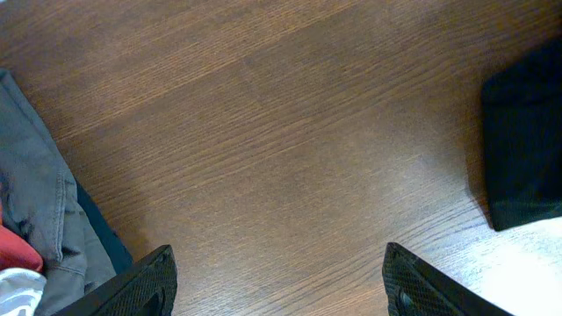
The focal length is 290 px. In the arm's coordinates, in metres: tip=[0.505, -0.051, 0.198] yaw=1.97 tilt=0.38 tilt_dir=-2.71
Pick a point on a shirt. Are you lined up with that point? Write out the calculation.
Shirt: at (528, 140)
Spot straight below the gripper: (283, 175)
Offset right in the image ~ 0.234 m
Offset up in the image ~ 0.039 m
Image right, in the arm's axes = (cos(yaw), sin(yaw)) = (cos(1.97), sin(1.97)) = (-0.389, 0.921)
Image up, in the arm's axes = (-sin(yaw), cos(yaw)) = (-0.921, -0.389)
Move = offset right * image right + offset up * image up = 0.234 * (-0.389, 0.921) + 0.039 * (-0.921, -0.389) = (-0.127, 0.200) m
New position = tip + move = (0.505, -0.051) + (-0.127, 0.200) = (0.378, 0.149) m
Distance to move = sqrt((-0.127)**2 + 0.200**2) = 0.237 m
Lined up (within 0.02 m)? 0.237 >= 0.02, so no
